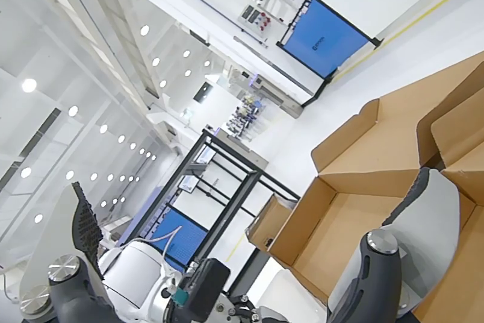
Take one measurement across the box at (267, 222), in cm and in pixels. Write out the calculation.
Actual span ~ 29.1 cm
Edge pixels: (253, 244), (283, 199)
Span in pixels = sqrt((283 - 253)**2 + (244 - 199)**2) = 54 px
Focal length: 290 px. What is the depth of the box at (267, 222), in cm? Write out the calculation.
Depth = focal length * actual span / span in pixels = 290 * 29.1 / 54 = 156.3 cm
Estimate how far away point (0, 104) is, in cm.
322.9
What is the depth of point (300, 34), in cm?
444.8
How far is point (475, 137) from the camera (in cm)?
33.6
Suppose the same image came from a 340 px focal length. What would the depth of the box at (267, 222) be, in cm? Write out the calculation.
Depth = focal length * actual span / span in pixels = 340 * 29.1 / 54 = 183.2 cm
